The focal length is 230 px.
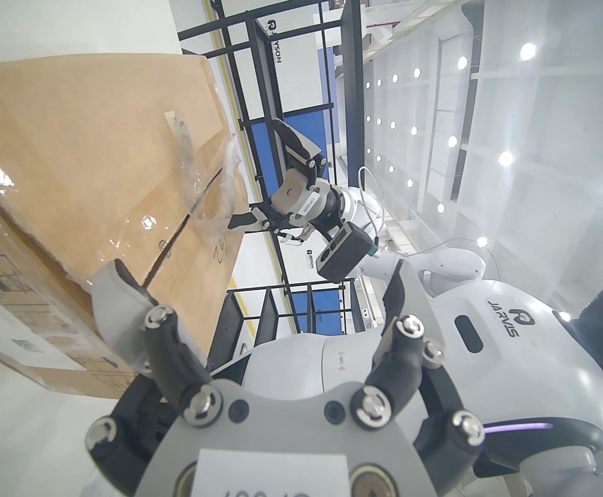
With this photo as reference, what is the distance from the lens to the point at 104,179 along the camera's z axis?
0.119 m

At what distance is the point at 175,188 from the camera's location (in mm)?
188

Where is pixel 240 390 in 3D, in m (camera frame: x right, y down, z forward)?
(-0.013, 0.039, 0.062)

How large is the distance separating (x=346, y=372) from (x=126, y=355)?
43.1 cm

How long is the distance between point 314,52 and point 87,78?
3016 mm

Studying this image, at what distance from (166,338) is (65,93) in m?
0.130

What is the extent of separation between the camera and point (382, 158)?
595.1 cm

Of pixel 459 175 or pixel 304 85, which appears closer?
pixel 304 85

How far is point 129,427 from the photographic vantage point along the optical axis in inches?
2.53

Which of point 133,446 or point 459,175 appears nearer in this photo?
point 133,446

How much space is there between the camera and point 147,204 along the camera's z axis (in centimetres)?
15.3

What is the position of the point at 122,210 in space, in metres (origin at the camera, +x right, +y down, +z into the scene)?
(-0.098, -0.025, 0.130)

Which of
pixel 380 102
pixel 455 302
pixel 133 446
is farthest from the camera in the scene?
pixel 380 102

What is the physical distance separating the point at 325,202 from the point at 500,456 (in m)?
0.447

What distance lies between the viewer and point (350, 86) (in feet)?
2.768

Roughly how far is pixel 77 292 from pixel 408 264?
0.161 metres

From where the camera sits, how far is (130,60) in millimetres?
143

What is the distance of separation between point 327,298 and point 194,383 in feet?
11.806

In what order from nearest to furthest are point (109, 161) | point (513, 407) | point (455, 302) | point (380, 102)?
point (109, 161)
point (513, 407)
point (455, 302)
point (380, 102)

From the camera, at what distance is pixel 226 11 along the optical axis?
2.126 meters

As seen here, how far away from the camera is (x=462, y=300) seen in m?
0.391

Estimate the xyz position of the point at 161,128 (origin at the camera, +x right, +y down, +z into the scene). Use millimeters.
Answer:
(-102, -99, 175)

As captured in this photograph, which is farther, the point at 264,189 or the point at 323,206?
the point at 264,189
